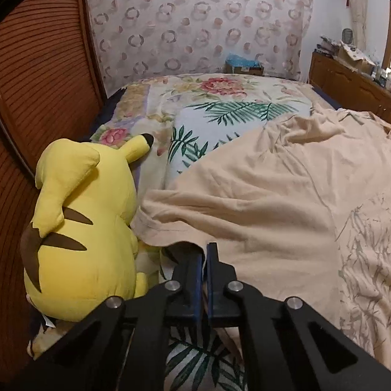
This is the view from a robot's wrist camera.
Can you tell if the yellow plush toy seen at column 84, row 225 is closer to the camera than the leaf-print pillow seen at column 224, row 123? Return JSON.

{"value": false}

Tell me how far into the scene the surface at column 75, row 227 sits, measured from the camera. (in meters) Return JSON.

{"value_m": 0.249}

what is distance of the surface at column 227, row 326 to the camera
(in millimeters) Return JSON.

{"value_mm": 63}

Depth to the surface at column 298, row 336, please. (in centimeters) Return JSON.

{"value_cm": 4.4}

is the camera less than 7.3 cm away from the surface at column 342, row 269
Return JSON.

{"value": false}

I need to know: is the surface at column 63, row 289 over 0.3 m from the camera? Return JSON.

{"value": false}

